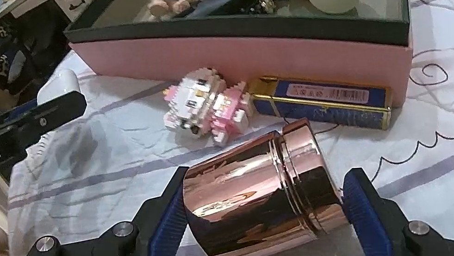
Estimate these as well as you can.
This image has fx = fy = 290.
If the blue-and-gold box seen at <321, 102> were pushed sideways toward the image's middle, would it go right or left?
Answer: left
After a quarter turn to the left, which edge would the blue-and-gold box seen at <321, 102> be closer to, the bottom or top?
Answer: top
